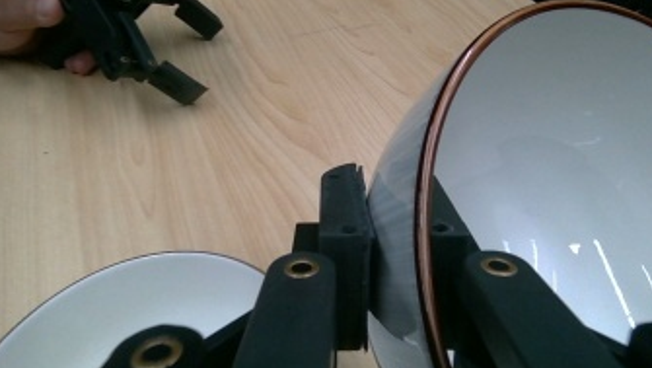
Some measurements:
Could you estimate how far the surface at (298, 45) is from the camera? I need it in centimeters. 41.4 cm.
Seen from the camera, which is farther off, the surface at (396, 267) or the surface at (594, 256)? The surface at (594, 256).
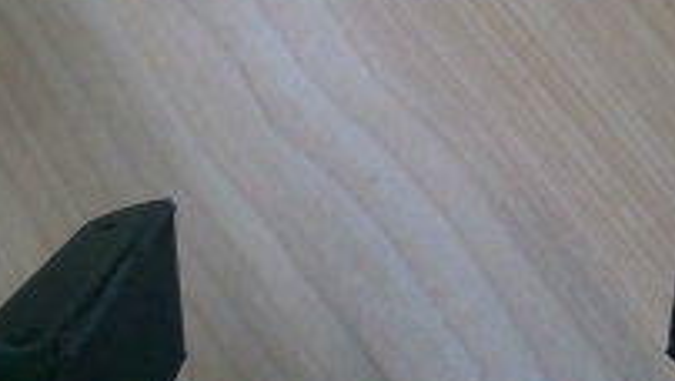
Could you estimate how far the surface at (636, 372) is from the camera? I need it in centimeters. 15.3 cm.
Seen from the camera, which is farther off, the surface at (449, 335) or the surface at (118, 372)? The surface at (449, 335).
